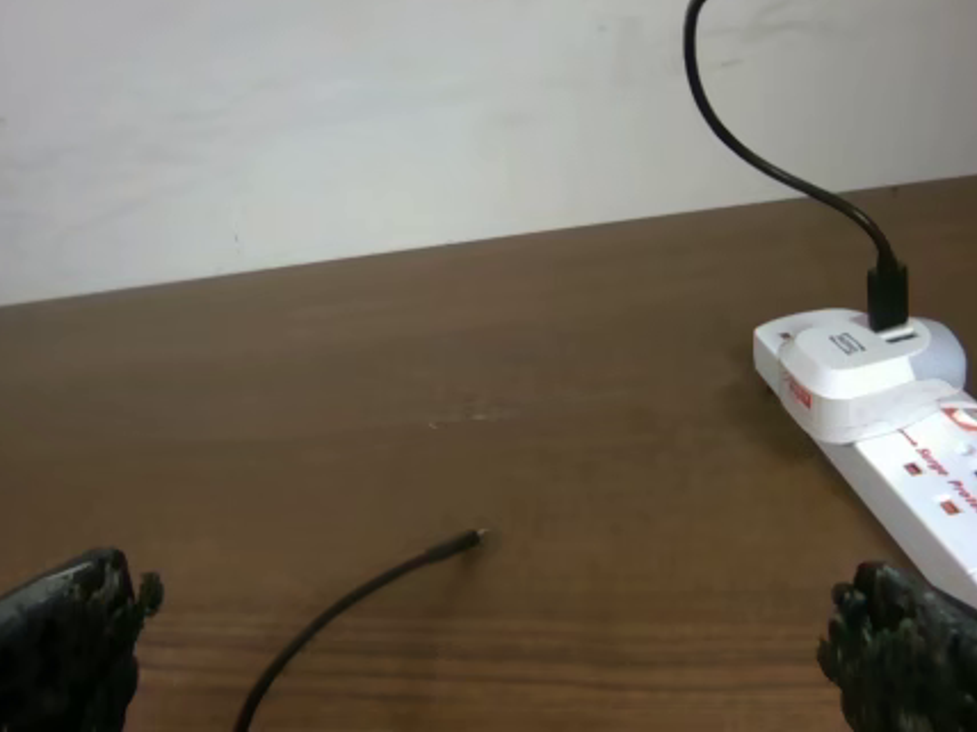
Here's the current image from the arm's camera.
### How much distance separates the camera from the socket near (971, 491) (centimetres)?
approx. 27.2 cm

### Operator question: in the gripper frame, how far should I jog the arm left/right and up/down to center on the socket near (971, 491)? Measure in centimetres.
17.5 cm to the right, then 10.0 cm down

